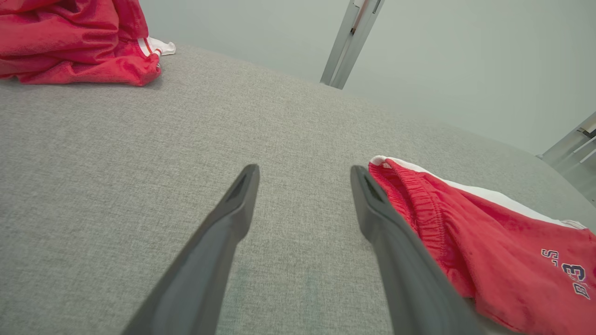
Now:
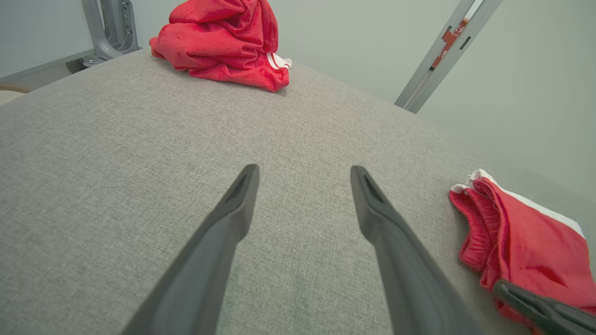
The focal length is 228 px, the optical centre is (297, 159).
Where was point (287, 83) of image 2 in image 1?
[155, 72]
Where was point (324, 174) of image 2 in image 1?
[202, 181]
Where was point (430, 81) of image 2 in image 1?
[352, 47]
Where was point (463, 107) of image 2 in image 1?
[386, 73]
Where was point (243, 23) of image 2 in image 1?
[80, 5]
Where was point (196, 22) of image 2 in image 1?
[16, 12]
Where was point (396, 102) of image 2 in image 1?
[322, 76]
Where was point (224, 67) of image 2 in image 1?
[66, 65]
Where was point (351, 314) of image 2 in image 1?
out of view
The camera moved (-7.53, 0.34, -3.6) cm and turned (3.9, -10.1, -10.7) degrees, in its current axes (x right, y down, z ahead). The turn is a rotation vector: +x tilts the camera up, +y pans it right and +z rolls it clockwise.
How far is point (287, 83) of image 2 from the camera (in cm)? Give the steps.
In image 1: (155, 72)
Lens distortion: small
Without the rotation = (155, 72) rotated by (-3.9, 10.1, 10.7) degrees = (223, 77)
Shift in x = 223 − 287 = -64 px
Pixels from centre = 223 − 297 = -74 px
Depth = (focal length × move right − pixels from centre × move ahead) ÷ shift = (228 × (-7.53) − (-74) × (-3.6)) ÷ (-64) = (-1716.84 − 266.4) ÷ (-64) = -1983.24 ÷ (-64) = 31.0 cm
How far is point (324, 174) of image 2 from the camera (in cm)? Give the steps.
In image 1: (202, 181)
Lens distortion: small
Without the rotation = (202, 181) rotated by (-3.9, 10.1, 10.7) degrees = (242, 181)
Shift in x = 242 − 324 = -82 px
Pixels from centre = 242 − 297 = -55 px
Depth = (focal length × move right − pixels from centre × move ahead) ÷ shift = (228 × (-7.53) − (-55) × (-3.6)) ÷ (-82) = (-1716.84 − 198) ÷ (-82) = -1914.84 ÷ (-82) = 23.4 cm
